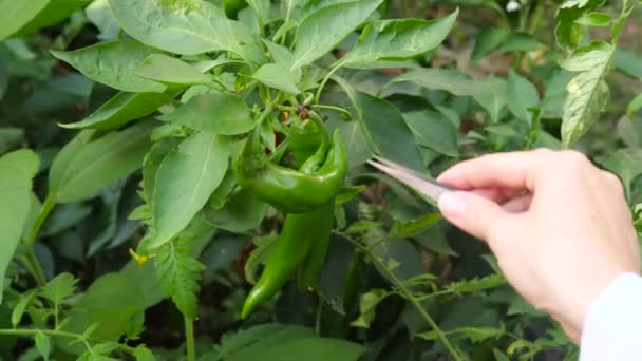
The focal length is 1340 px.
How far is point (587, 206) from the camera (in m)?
0.604
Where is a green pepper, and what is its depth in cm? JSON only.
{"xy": [288, 253], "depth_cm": 78.6}
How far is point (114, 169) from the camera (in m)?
0.881
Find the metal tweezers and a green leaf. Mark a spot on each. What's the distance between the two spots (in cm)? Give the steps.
Metal tweezers: pixel (412, 178), depth ~ 69.6 cm
Green leaf: pixel (124, 110), depth ~ 70.4 cm
Gap in the image plane ~ 15.5 cm
Depth gap = 70.4 - 69.6 = 0.8 cm
Distance = sqrt(gap in the image plane**2 + depth gap**2) = sqrt(15.5**2 + 0.8**2) = 15.5 cm
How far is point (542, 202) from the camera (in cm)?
61.2
